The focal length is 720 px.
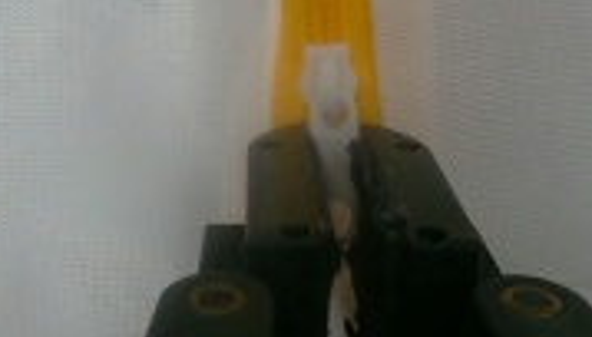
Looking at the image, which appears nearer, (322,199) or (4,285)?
(322,199)

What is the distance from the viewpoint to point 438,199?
84 mm

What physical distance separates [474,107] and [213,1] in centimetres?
4.9

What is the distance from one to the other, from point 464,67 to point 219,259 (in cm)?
6.6

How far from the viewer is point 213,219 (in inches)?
4.69

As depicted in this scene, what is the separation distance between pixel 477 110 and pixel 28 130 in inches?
2.97

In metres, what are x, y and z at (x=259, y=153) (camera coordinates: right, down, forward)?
(-0.005, -0.002, 0.096)

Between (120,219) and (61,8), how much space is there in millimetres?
35

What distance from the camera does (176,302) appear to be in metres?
0.07

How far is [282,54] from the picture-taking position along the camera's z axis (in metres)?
0.11

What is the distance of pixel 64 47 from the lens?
108mm

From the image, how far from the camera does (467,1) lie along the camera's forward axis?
133mm

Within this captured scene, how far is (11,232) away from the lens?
0.11 meters

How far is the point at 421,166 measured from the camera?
9.2 cm

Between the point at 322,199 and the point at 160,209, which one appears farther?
the point at 160,209

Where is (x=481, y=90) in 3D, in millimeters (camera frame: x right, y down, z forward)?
(33, -14, 130)

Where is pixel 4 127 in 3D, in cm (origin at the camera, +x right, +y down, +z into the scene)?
(-4.5, -0.6, 10.8)

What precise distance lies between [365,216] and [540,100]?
62mm

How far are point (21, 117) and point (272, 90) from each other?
3.9 cm

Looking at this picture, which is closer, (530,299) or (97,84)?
(530,299)

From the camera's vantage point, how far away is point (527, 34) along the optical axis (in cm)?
13.5
